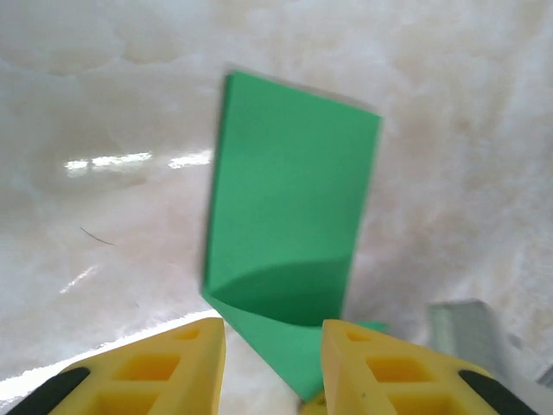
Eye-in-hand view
[request] Is the paper near [289, 199] or is pixel [330, 345] the farther one from the camera?
Options: pixel [330, 345] | the paper near [289, 199]
[reply] the paper near [289, 199]
[request] Hey, which is nearer the camera, pixel [200, 25] or pixel [422, 380]?
Options: pixel [200, 25] | pixel [422, 380]
[reply] pixel [422, 380]
[request] Who is nearer to the camera, pixel [274, 35] or pixel [367, 370]?
Options: pixel [274, 35] | pixel [367, 370]
[reply] pixel [367, 370]
[request] Depth-wise, pixel [121, 20] or pixel [441, 249]: which comes first?
Options: pixel [121, 20] | pixel [441, 249]
[reply] pixel [121, 20]
[request] Between the paper near [289, 199] and pixel [200, 25], what's the distance?
Options: 5.0 centimeters | 8.6 centimeters | 14.7 centimeters
[reply] 8.6 centimeters
[request] Kindly provide the distance between pixel [367, 370] and pixel [422, 380]. Answer in cm.
[reply] 1.2 centimeters
